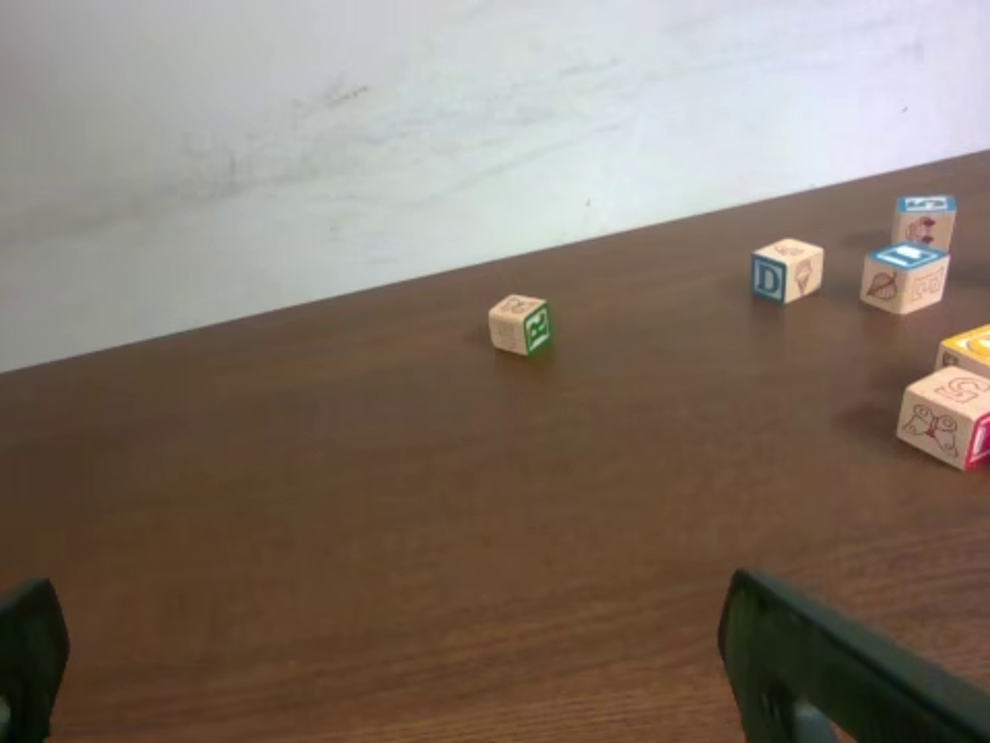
Down or up in the picture: which way must the pale tan block at pixel (958, 424) go to end up at the yellow-faced cube at pixel (522, 312)?
=> Up.
which direction in depth does the pale tan block at pixel (958, 424) travel to get to the yellow-faced cube at pixel (522, 312): farther from the camera or closer to it?
=> Farther.
Would the pale tan block at pixel (958, 424) have to shift to the right or to the left to be centred horizontally in the shot?
=> Left.
